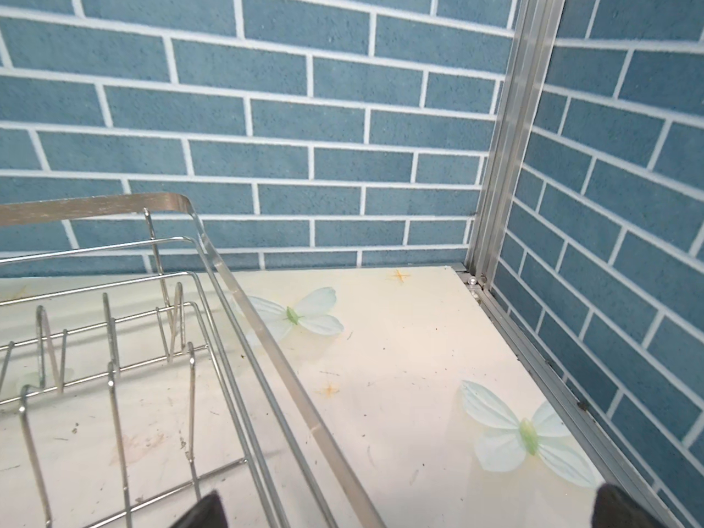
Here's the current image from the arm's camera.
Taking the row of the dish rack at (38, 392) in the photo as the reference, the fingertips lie below it.
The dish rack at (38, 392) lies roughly 31.5 centimeters from the fingertips.
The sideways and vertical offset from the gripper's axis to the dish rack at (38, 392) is 26.1 centimeters left and 9.0 centimeters down.
